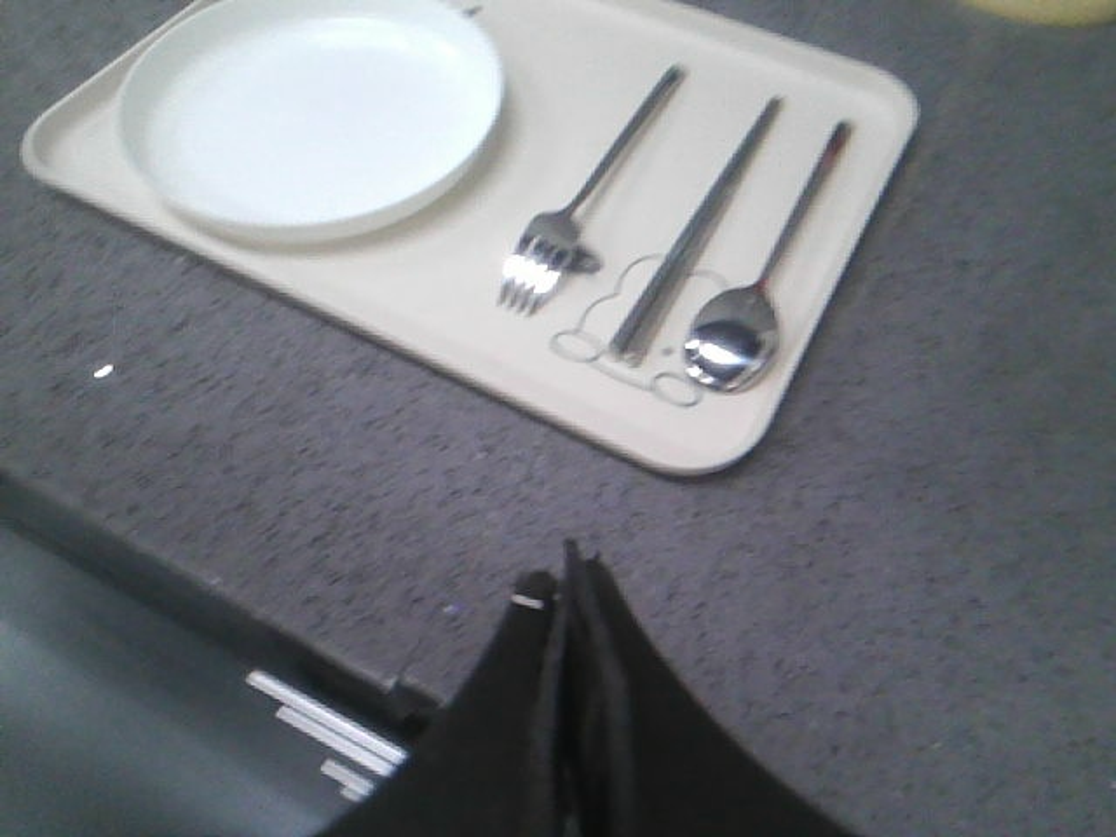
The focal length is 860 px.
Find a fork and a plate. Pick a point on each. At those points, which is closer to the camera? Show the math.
Fork: pixel (548, 251), depth ≈ 39.4 cm
Plate: pixel (285, 121), depth ≈ 43.6 cm
Depths: 39.4 < 43.6
Closer to the camera: fork
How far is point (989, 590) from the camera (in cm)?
30.9
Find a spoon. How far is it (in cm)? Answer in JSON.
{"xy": [729, 347], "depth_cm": 36.1}
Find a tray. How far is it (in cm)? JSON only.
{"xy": [412, 283], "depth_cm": 38.2}
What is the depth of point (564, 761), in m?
0.092
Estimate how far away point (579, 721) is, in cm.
9.0
